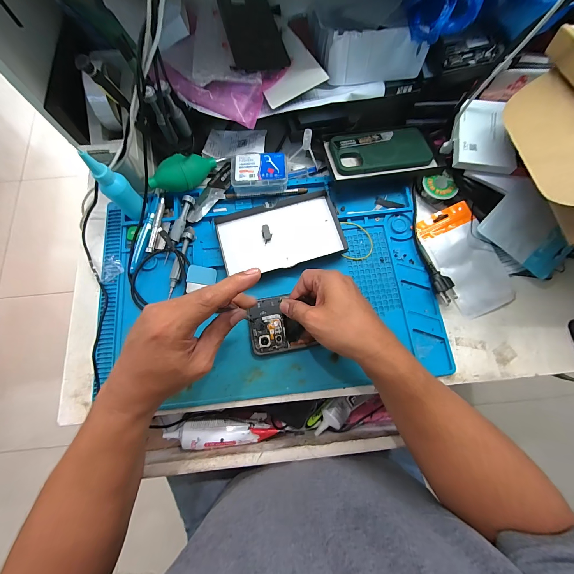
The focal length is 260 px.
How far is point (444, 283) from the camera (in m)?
0.36
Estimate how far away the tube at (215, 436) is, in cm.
37.6
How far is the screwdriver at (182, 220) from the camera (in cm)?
39.6
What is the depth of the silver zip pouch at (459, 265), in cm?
38.2
